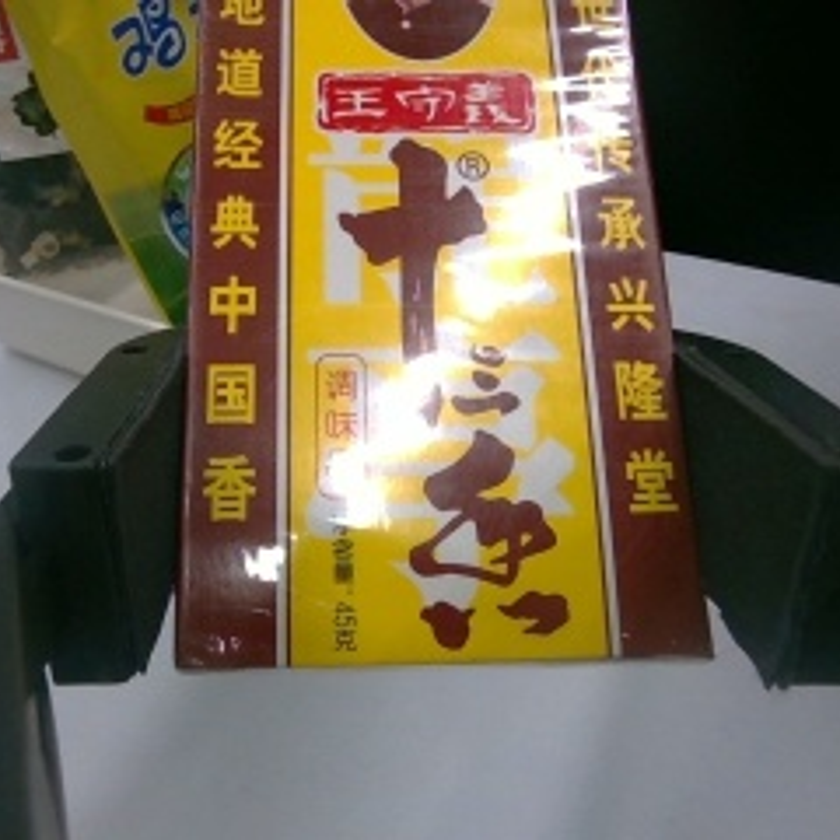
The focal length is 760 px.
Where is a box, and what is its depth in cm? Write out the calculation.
Position in the image: (435, 516)
Opposite edges: (194, 336), (670, 325)
Size in the image = √((670 - 194)² + (336 - 325)²) = 476 px
Real size ≈ 5.4 cm
Distance = focal length × real size / size in the image = 760 × 5.4 / 476 = 8.6 cm
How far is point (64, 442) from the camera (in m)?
0.066
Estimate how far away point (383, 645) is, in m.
0.076
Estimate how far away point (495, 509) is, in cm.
7.9
